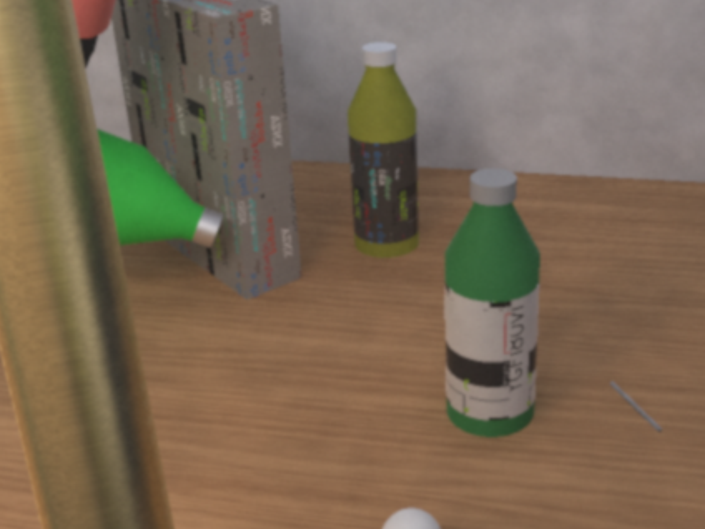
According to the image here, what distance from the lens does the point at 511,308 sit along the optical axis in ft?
2.099

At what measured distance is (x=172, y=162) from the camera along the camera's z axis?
906mm

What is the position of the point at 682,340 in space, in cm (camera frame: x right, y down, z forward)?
(26.5, 6.1, 78.0)

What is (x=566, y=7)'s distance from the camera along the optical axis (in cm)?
99.0

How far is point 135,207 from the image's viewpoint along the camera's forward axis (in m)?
0.785

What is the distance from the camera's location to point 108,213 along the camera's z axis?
0.326 meters

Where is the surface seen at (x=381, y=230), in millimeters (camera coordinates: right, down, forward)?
(27, -32, 916)

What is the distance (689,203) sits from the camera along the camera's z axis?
99.7 centimetres

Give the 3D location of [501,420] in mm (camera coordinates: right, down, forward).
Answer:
(103, 107, 682)

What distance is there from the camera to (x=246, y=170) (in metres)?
0.824

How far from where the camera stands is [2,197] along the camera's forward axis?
0.304 metres

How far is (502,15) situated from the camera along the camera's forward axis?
101.1 centimetres
